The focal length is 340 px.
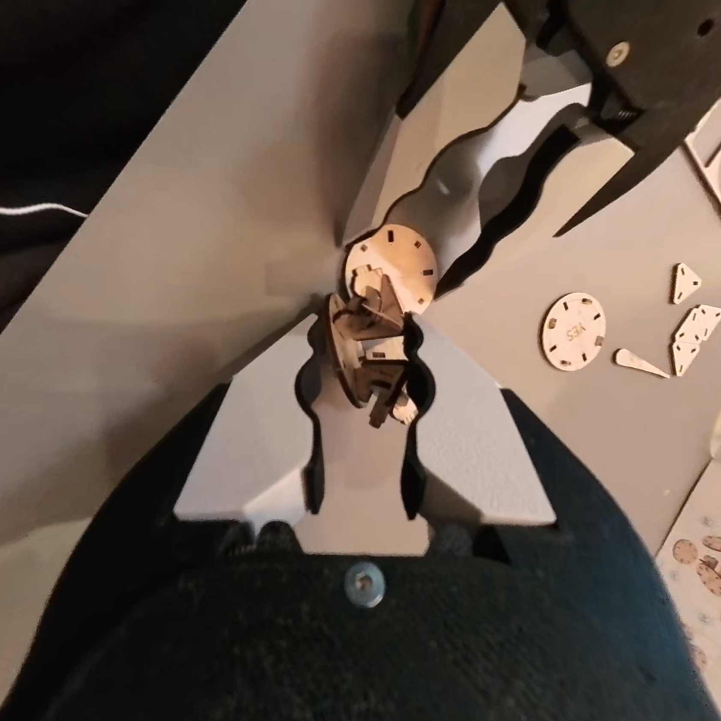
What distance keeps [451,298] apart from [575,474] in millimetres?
146

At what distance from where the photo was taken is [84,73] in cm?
13.3

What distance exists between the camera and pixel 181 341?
6.56 inches

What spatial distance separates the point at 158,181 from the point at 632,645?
0.202 metres

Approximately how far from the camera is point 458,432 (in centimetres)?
8.0

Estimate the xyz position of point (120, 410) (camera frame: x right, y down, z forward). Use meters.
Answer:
(-0.113, 0.023, 0.165)

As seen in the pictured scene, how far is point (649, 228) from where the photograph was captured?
0.233 meters

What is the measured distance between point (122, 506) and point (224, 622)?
0.032m

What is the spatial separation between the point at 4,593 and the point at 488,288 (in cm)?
28.9

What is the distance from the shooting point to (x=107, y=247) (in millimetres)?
151

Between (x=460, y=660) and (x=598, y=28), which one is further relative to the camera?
(x=598, y=28)

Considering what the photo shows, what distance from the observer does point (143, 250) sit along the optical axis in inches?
6.10

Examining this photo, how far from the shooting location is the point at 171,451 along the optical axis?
0.249ft

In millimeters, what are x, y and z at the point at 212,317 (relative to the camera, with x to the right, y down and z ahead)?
(-72, -22, 168)

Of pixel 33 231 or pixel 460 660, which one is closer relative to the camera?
pixel 460 660

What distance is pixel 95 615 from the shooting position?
52mm

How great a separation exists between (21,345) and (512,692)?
200 mm

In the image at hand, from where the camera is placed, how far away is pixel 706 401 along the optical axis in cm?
28.6

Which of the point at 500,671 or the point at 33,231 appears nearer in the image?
the point at 500,671

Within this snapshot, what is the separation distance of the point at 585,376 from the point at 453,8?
0.229m

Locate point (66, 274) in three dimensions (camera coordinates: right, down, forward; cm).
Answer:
(-12.6, -3.8, 14.9)

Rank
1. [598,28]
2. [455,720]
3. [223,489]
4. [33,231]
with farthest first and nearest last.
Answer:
1. [33,231]
2. [598,28]
3. [223,489]
4. [455,720]

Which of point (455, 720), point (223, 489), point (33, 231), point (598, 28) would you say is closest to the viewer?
point (455, 720)
